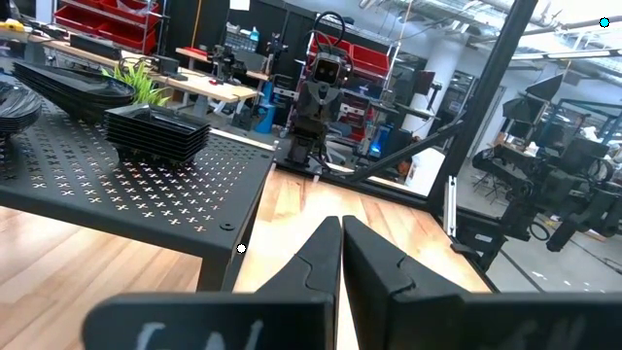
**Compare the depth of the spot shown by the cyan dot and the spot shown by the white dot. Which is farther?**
spot shown by the cyan dot

